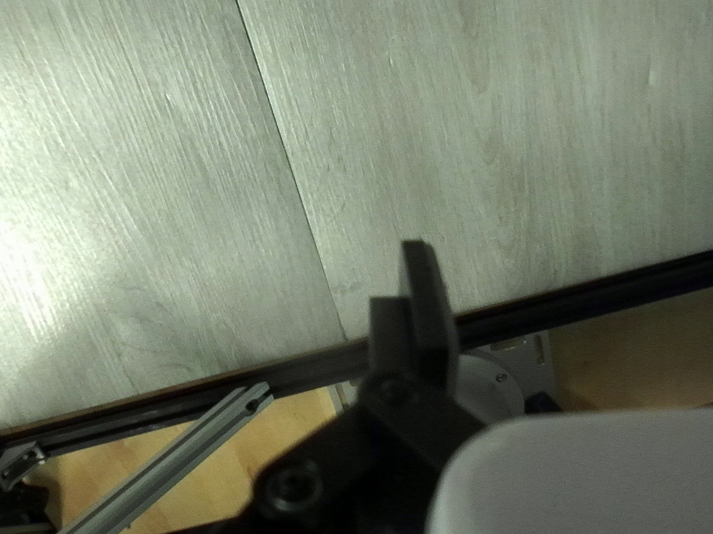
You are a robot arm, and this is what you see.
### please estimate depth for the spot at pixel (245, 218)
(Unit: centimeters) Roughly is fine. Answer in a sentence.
That's 47 centimeters.

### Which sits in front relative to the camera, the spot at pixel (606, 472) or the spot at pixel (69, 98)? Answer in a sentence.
The spot at pixel (606, 472) sits closer.

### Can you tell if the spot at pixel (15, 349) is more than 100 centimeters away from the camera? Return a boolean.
false

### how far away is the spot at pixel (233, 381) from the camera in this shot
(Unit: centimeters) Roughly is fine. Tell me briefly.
Roughly 52 centimeters from the viewpoint.

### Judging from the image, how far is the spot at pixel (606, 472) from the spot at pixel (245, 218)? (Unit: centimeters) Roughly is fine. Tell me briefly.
Straight line: 41 centimeters.

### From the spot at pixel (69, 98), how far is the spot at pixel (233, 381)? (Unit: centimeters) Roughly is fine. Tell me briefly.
Roughly 24 centimeters in a straight line.

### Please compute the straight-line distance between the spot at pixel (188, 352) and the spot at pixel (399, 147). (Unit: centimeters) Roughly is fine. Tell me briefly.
Close to 23 centimeters.

